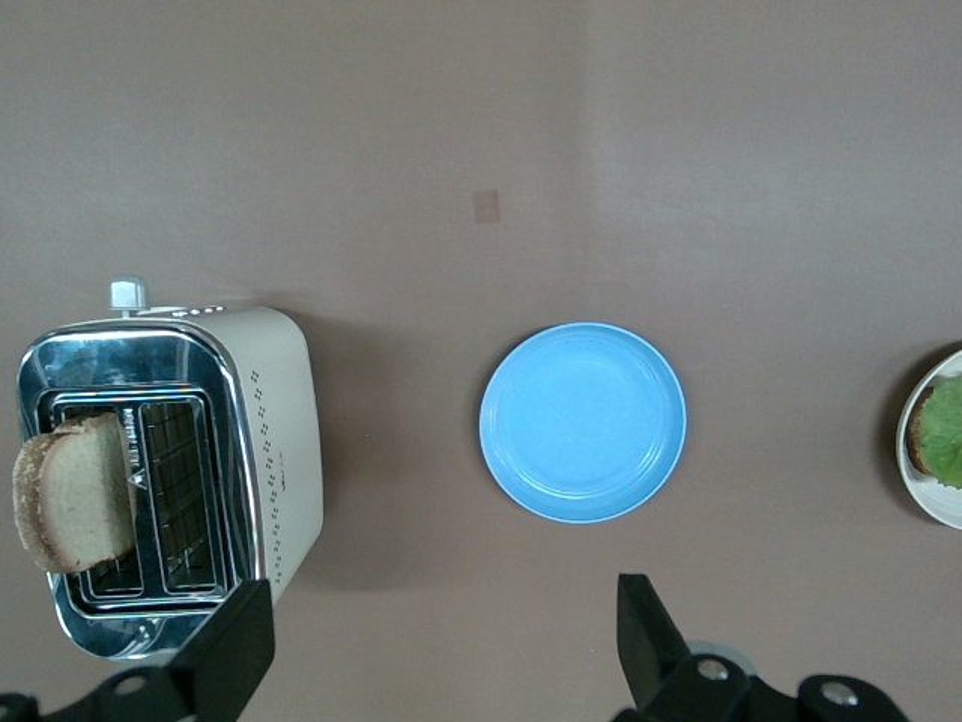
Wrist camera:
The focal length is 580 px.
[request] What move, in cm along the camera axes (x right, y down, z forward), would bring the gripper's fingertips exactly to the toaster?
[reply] (-17.4, -4.9, 22.2)
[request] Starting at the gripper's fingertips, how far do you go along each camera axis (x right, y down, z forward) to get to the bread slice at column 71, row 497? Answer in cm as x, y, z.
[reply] (-25.6, 2.1, 20.7)
